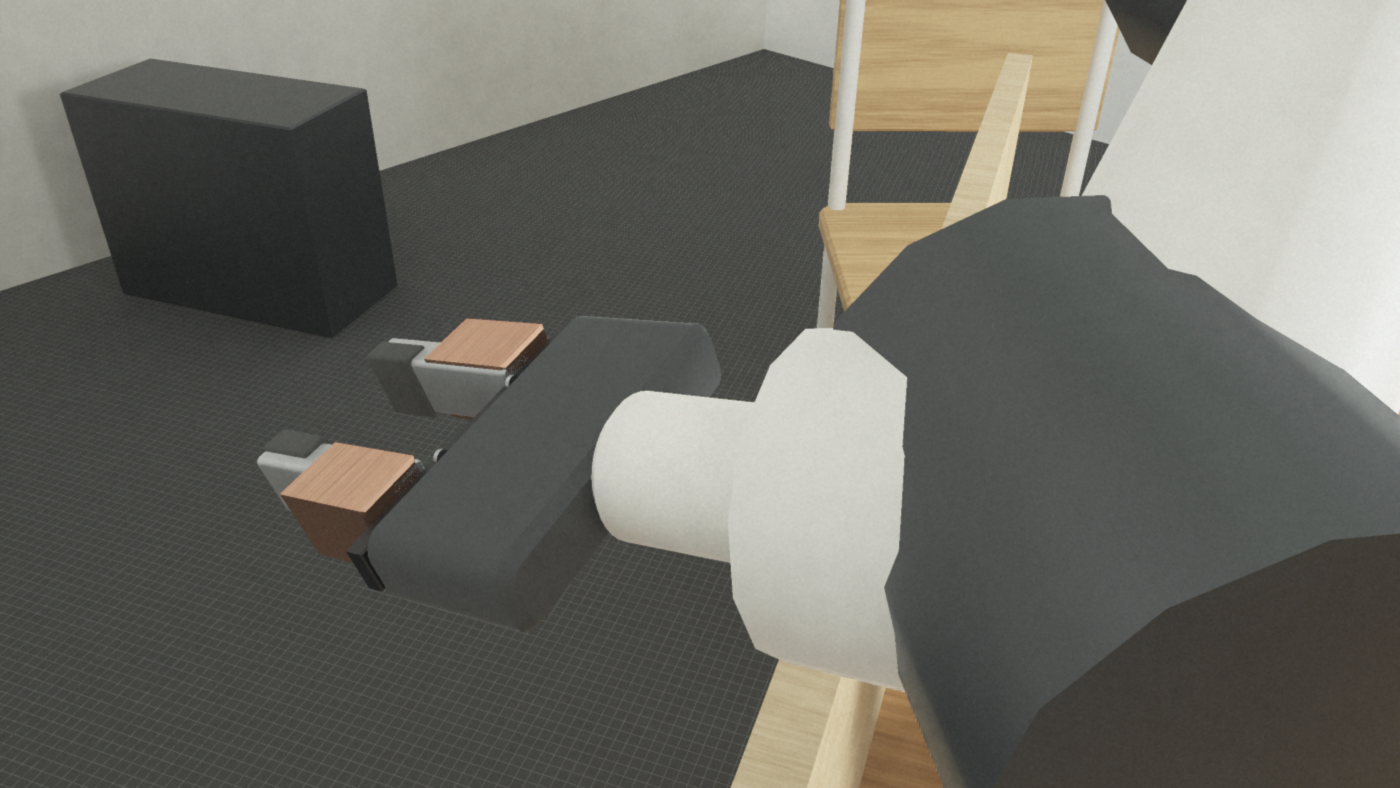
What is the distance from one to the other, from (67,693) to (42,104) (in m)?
1.45

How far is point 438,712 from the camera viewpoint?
1.47 meters

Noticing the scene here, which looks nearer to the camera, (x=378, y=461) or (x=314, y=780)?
(x=378, y=461)

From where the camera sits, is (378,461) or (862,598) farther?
(378,461)

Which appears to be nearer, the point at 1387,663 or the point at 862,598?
the point at 1387,663

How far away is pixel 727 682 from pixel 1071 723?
4.610 feet

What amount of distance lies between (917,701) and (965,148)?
322.3 cm

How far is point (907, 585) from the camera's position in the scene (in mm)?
200

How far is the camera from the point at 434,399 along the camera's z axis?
350 mm

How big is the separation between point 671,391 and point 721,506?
0.193ft

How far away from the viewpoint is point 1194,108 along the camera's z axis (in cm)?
24.4

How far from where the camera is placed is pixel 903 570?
202 mm

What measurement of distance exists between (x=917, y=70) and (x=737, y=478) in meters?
1.53

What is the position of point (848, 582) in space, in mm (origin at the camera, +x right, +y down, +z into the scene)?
(29, 37, 213)

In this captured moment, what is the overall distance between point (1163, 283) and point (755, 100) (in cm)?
348.9

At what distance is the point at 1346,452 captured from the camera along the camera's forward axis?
163 millimetres

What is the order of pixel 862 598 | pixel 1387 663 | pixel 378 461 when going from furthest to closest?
pixel 378 461
pixel 862 598
pixel 1387 663

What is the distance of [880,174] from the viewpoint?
10.033ft

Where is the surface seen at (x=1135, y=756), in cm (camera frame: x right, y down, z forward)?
(6.7, 5.6, 16.7)

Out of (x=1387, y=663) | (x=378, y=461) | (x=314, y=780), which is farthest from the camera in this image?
(x=314, y=780)

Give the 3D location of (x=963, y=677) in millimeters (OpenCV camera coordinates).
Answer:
(43, 47, 177)

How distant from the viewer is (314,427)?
2.01 meters

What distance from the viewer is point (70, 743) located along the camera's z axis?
1416 millimetres
